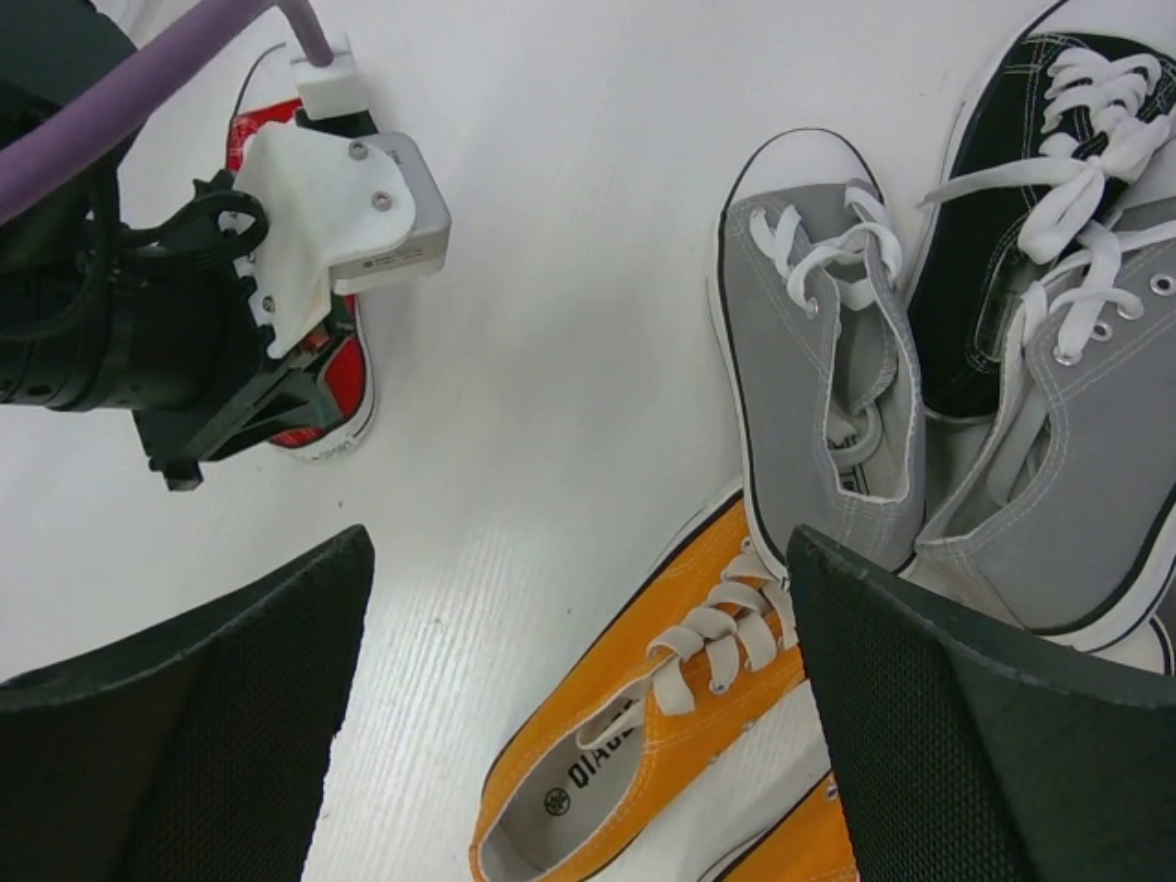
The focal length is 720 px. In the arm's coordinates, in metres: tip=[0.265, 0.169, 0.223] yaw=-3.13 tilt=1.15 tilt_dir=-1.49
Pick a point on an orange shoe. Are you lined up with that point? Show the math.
Orange shoe: pixel (695, 660)
Where the gripper would land if it went straight down: (638, 600)
Offset right in the picture ≈ 0.024 m
Offset up in the picture ≈ -0.025 m
Picture right, in the arm's axes = (cos(yaw), sin(yaw)) = (cos(-3.13), sin(-3.13)) = (-1.000, -0.012)
Picture up, in the arm's axes = (-sin(yaw), cos(yaw)) = (0.012, -1.000)
Move = offset right × picture right + offset up × picture up = 0.024 × (-1.000, -0.012) + (-0.025) × (0.012, -1.000) = (-0.024, 0.025) m
Target = tip + move = (0.265, 0.169) + (-0.024, 0.025) = (0.241, 0.194) m
Length of the move = √((-0.024)² + 0.025²) = 0.035 m
Lined up (within 0.02 m)? 0.035 ≥ 0.02, so no
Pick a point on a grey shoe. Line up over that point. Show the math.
Grey shoe: pixel (811, 316)
Where the gripper would land if it went straight down: (638, 600)
Offset right in the picture ≈ 0.076 m
Offset up in the picture ≈ 0.106 m
Picture right, in the arm's axes = (cos(yaw), sin(yaw)) = (cos(-3.13), sin(-3.13)) = (-1.000, -0.012)
Picture up, in the arm's axes = (-sin(yaw), cos(yaw)) = (0.012, -1.000)
Move = offset right × picture right + offset up × picture up = 0.076 × (-1.000, -0.012) + 0.106 × (0.012, -1.000) = (-0.075, -0.107) m
Target = tip + move = (0.265, 0.169) + (-0.075, -0.107) = (0.190, 0.062) m
Length of the move = √((-0.075)² + (-0.107)²) = 0.131 m
Already lined up (within 0.02 m)? 0.131 ≥ 0.02, so no
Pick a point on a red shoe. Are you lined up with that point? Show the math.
Red shoe: pixel (350, 375)
Where the gripper would land if it went straight down: (638, 600)
Offset right in the picture ≈ -0.147 m
Offset up in the picture ≈ 0.116 m
Picture right, in the arm's axes = (cos(yaw), sin(yaw)) = (cos(-3.13), sin(-3.13)) = (-1.000, -0.012)
Picture up, in the arm's axes = (-sin(yaw), cos(yaw)) = (0.012, -1.000)
Move = offset right × picture right + offset up × picture up = -0.147 × (-1.000, -0.012) + 0.116 × (0.012, -1.000) = (0.148, -0.114) m
Target = tip + move = (0.265, 0.169) + (0.148, -0.114) = (0.413, 0.055) m
Length of the move = √(0.148² + (-0.114)²) = 0.187 m
Lined up (within 0.02 m)? 0.187 ≥ 0.02, so no
